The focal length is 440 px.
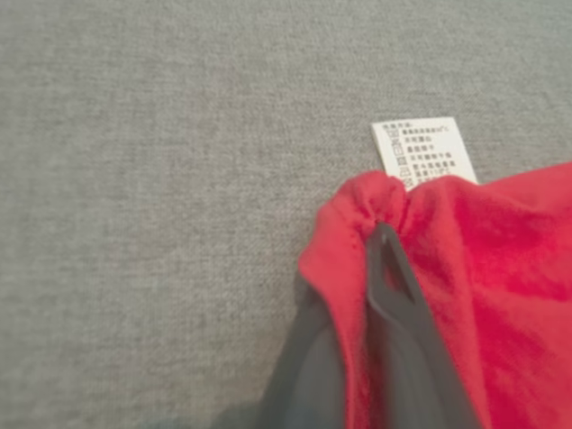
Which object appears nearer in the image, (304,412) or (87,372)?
(304,412)

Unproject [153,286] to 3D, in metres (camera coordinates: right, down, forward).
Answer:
(-0.026, 0.015, 0.098)

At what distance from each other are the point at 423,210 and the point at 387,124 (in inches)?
1.46

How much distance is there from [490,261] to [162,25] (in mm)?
119

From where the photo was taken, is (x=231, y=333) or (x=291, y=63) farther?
(x=291, y=63)

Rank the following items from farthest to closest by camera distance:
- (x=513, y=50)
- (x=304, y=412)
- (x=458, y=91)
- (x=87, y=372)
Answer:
(x=513, y=50) → (x=458, y=91) → (x=87, y=372) → (x=304, y=412)

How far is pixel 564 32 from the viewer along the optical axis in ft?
0.586

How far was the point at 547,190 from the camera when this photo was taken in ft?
0.358

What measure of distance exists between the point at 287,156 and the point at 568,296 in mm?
80

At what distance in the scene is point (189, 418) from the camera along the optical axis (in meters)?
0.085

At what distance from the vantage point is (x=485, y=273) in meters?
0.101

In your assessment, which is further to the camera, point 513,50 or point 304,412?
point 513,50

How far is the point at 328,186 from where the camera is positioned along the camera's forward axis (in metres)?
0.116

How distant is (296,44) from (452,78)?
0.180 feet

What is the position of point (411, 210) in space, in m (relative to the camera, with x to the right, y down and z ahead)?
(0.030, -0.001, 0.103)

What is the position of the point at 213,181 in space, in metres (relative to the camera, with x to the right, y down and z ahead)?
(-0.017, -0.008, 0.113)

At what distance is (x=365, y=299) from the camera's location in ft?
0.274

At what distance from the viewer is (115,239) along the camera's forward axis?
10.3 cm

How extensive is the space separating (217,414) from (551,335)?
0.072 metres

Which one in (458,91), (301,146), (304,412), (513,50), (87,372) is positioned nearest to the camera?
(304,412)

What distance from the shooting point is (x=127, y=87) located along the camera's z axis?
127 millimetres

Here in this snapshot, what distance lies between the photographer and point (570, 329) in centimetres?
9.1

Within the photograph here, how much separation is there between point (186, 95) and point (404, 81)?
0.225ft
